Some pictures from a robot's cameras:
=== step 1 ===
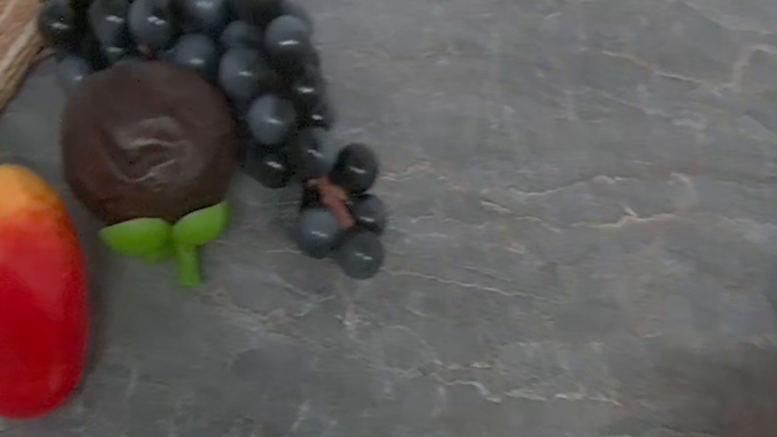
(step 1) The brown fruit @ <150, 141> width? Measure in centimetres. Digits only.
6.0
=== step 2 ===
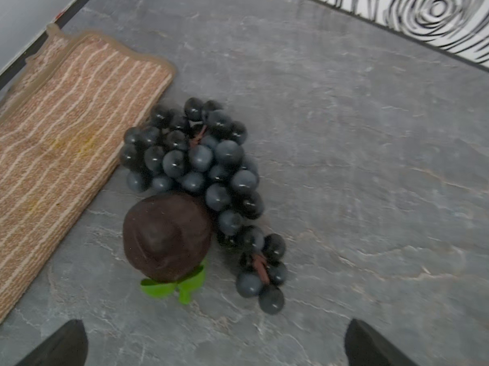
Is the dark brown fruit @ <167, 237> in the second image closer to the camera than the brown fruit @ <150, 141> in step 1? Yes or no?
Yes
